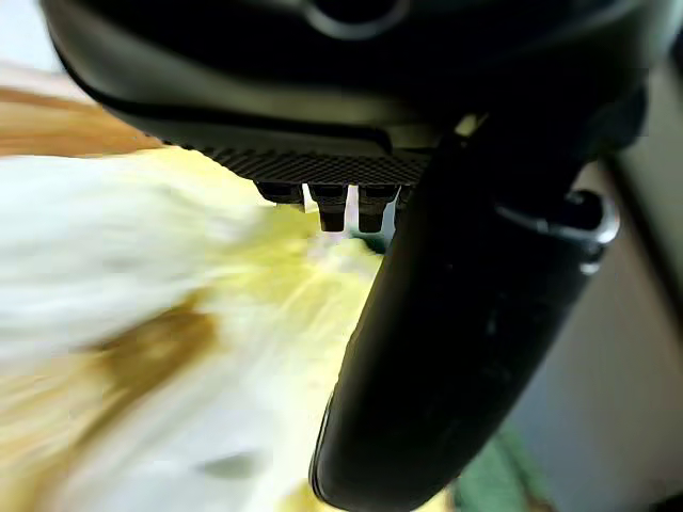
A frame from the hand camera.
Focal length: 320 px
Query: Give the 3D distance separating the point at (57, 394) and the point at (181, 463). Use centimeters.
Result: The distance is about 5.1 centimeters.
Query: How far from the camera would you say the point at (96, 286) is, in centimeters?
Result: The camera is 12.9 centimeters from the point at (96, 286).
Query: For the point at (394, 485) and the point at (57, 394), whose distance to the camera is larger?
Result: My answer is the point at (57, 394).
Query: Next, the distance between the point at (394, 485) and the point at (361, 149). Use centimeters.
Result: I'd say 7.2 centimeters.
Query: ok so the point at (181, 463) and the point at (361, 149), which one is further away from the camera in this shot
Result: Farther: the point at (181, 463)
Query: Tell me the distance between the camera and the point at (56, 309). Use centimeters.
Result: I'd say 11.6 centimeters.
